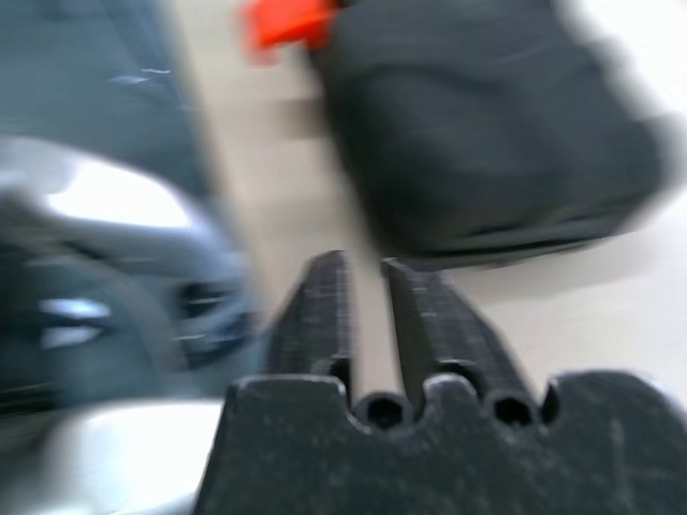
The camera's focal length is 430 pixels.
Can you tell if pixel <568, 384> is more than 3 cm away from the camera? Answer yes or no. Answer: yes
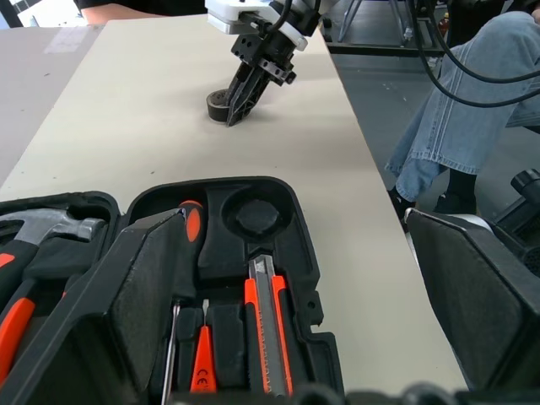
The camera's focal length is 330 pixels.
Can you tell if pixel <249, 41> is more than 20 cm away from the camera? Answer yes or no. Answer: yes
